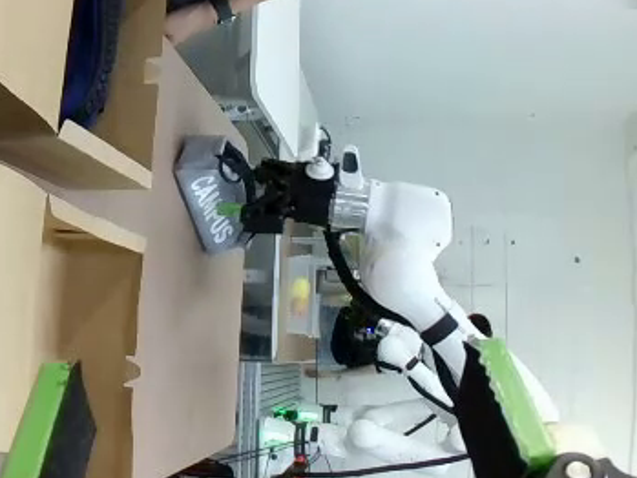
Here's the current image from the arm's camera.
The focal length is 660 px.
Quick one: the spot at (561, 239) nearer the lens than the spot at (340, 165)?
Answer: Nope.
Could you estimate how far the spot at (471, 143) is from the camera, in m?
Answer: Approximately 3.74 meters.
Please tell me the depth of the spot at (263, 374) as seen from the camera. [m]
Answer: Approximately 2.14 meters.
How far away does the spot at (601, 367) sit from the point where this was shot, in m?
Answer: Approximately 3.24 meters.
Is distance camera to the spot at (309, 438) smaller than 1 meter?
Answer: Nope.
